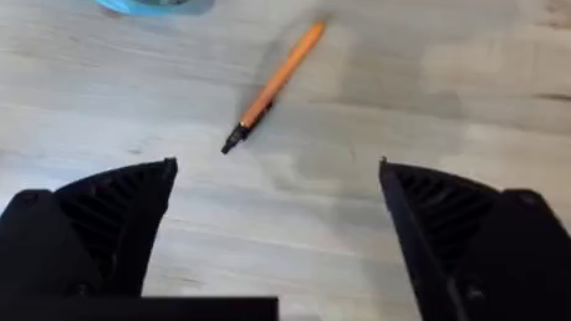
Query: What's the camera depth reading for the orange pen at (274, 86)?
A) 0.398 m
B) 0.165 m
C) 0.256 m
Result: A
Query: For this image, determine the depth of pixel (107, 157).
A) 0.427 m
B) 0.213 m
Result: A
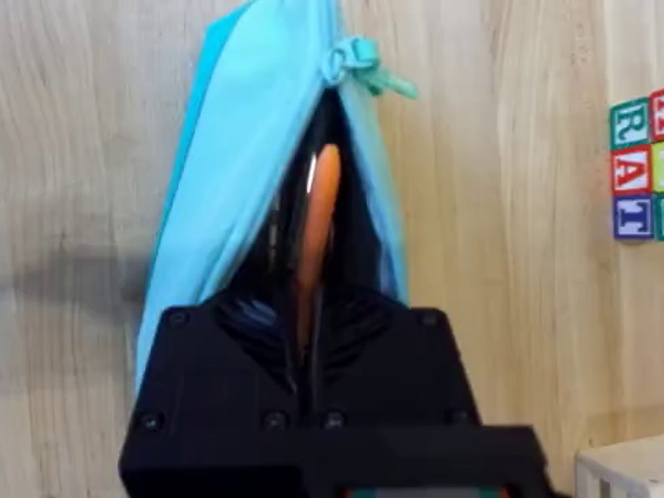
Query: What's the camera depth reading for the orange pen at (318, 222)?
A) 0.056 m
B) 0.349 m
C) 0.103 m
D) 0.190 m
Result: D
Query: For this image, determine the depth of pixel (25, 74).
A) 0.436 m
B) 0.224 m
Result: B
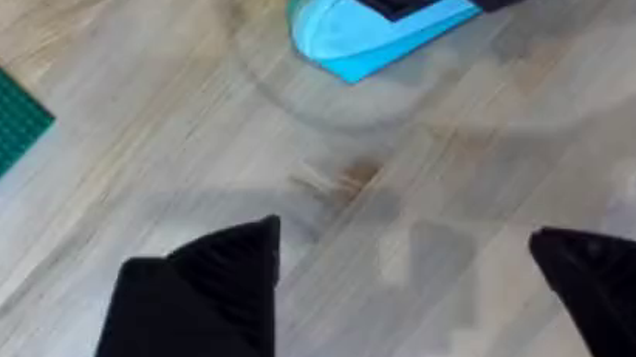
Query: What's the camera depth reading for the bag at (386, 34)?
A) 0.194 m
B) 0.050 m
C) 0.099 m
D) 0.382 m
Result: D
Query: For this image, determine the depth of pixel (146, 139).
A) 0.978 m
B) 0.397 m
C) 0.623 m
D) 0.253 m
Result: B
